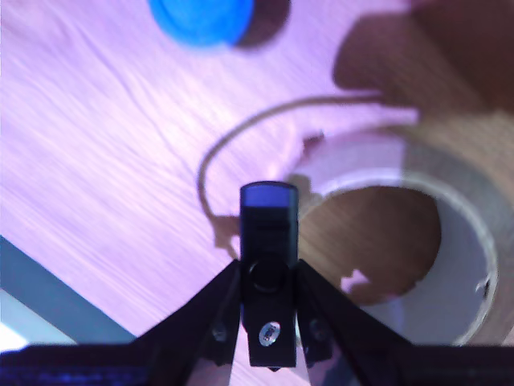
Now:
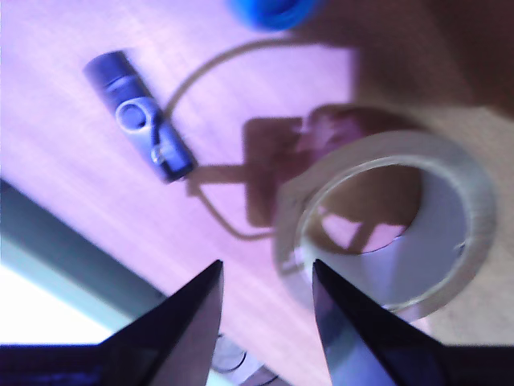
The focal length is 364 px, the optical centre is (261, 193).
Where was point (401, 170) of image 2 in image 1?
[408, 199]
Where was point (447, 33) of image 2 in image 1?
[433, 36]
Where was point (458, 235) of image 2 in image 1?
[479, 271]
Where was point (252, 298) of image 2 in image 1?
hidden
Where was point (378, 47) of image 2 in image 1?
[354, 61]
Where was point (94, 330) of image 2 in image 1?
out of view
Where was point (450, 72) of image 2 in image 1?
[446, 79]
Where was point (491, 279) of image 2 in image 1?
out of view
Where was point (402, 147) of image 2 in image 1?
[377, 161]
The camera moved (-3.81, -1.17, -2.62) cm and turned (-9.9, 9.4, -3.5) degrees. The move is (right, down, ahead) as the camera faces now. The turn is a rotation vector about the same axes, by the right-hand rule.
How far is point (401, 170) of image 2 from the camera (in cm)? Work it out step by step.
Same point in image 1: (408, 199)
Lens distortion: small
Without the rotation = (408, 199) rotated by (9.9, -9.4, 3.5) degrees = (345, 144)
Shift in x = 345 − 401 = -56 px
Pixels from centre = 345 − 261 = 84 px
Depth = (focal length × move right − pixels from centre × move ahead) / shift = (364 × (-3.81) − 84 × (-2.62)) / (-56) = (-1386.84 − (-220.08)) / (-56) = -1166.76 / (-56) = 20.8 cm
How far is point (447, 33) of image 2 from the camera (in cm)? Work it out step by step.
Same point in image 1: (433, 36)
Lens distortion: small
Without the rotation = (433, 36) rotated by (9.9, -9.4, 3.5) degrees = (387, -22)
Shift in x = 387 − 447 = -60 px
Pixels from centre = 387 − 261 = 126 px
Depth = (focal length × move right − pixels from centre × move ahead) / shift = (364 × (-3.81) − 126 × (-2.62)) / (-60) = (-1386.84 − (-330.12)) / (-60) = -1056.72 / (-60) = 17.6 cm
